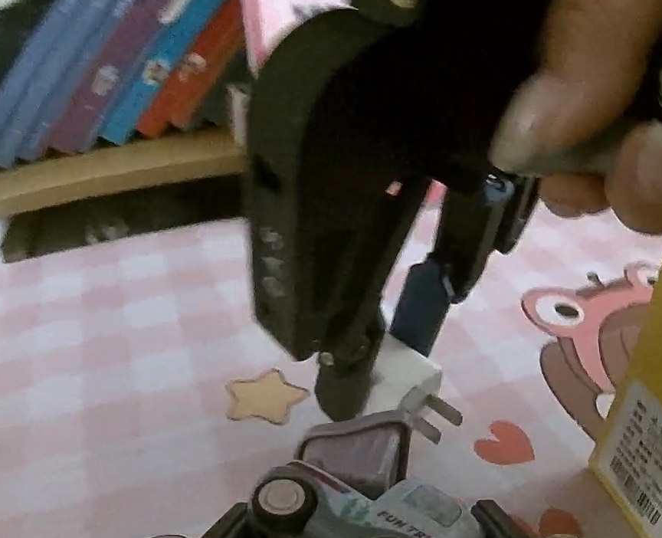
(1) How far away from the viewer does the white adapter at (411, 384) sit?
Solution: Around 19.0 cm.
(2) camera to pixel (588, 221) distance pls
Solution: Around 41.4 cm.
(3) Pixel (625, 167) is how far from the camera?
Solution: Around 9.8 cm.
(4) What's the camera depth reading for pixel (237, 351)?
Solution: Around 26.9 cm.
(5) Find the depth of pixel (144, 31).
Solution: Around 40.6 cm.
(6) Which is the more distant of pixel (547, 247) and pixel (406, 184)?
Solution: Pixel (547, 247).
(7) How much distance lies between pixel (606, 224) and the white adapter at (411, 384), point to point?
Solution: Around 30.0 cm.
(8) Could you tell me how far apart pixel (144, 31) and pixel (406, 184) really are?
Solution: Around 36.4 cm.
